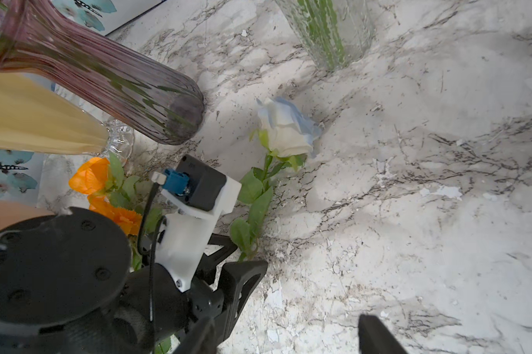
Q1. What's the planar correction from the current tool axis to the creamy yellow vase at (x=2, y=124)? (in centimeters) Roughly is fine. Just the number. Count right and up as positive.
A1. (-33, 1)

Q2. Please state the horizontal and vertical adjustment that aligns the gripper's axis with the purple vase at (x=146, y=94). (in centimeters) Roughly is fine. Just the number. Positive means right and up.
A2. (-16, 4)

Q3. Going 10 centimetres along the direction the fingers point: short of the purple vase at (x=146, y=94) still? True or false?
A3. true

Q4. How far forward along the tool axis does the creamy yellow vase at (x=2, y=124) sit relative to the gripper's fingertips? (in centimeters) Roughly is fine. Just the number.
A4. 24

